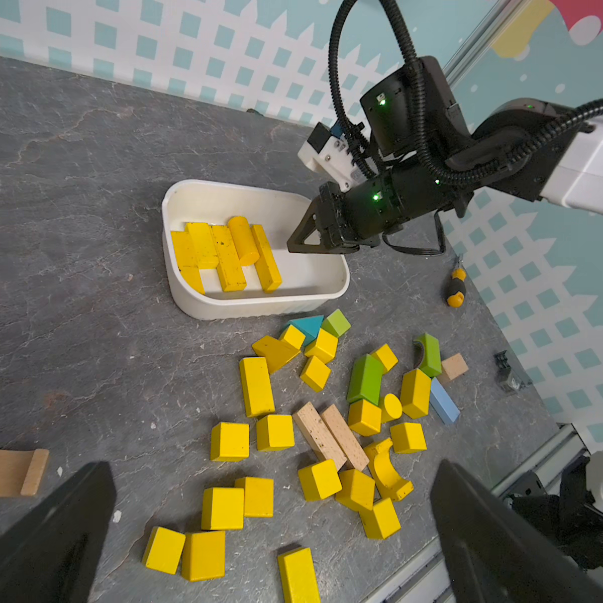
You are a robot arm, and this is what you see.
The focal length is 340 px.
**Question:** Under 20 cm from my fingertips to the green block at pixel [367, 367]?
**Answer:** no

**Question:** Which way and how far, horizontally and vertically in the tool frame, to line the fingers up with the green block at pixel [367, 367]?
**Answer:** It's 13.2 cm right and 19.8 cm down in the gripper's frame.

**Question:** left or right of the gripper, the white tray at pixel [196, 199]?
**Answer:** Left for the white tray at pixel [196, 199].

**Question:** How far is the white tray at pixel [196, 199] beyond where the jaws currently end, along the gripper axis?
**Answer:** 36.2 cm along the approach axis.

